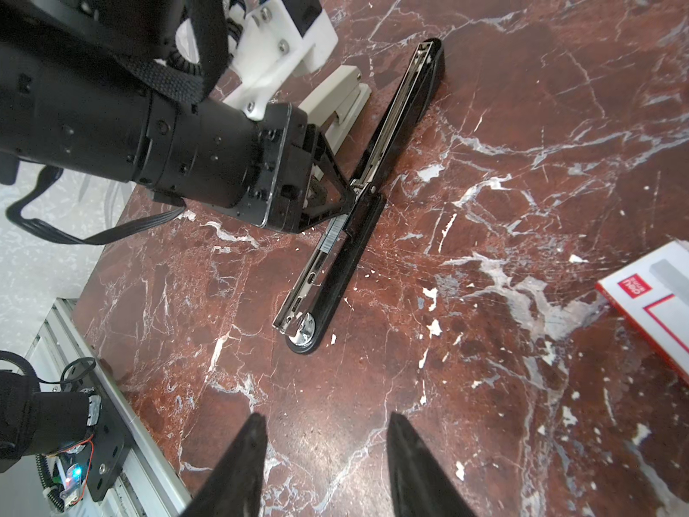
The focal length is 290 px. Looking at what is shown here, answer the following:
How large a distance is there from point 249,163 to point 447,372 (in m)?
0.181

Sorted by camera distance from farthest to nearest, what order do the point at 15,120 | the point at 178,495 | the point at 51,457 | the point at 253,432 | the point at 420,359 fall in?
1. the point at 51,457
2. the point at 178,495
3. the point at 420,359
4. the point at 15,120
5. the point at 253,432

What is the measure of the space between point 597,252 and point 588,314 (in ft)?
0.122

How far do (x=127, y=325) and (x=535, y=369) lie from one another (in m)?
0.480

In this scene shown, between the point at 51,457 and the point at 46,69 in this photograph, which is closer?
the point at 46,69

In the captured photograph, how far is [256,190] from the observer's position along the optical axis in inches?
6.53

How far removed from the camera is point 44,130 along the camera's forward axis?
107 millimetres

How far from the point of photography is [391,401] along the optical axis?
213 mm

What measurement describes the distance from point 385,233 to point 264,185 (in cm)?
12.8

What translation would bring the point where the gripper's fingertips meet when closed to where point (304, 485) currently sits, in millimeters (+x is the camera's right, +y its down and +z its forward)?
(-23, 112, 127)

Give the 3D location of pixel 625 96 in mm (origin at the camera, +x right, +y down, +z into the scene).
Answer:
(188, -102, 212)

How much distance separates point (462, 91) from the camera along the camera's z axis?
27.1 centimetres

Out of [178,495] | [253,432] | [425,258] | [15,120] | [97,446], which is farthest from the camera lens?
[97,446]

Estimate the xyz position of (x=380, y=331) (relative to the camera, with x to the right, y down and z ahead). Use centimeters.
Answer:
(2.7, 5.4, 23.3)

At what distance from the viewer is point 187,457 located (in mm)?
276

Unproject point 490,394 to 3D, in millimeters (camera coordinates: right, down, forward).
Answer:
(91, 80, 190)

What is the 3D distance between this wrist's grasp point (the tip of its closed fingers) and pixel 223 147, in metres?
0.135

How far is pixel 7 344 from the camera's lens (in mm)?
498

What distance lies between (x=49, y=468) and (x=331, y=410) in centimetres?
44.3

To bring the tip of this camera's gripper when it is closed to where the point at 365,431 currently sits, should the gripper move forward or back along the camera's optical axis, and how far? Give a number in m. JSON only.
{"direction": "forward", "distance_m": 0.121}

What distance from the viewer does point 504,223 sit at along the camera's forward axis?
0.719 feet

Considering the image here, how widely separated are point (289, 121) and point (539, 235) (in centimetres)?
17.8

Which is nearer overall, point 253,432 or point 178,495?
point 253,432

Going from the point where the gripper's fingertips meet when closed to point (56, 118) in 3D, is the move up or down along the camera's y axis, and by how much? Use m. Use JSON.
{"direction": "up", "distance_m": 0.103}

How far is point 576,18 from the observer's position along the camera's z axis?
0.245 meters

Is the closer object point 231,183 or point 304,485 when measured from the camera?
point 231,183

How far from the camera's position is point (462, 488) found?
0.593 ft
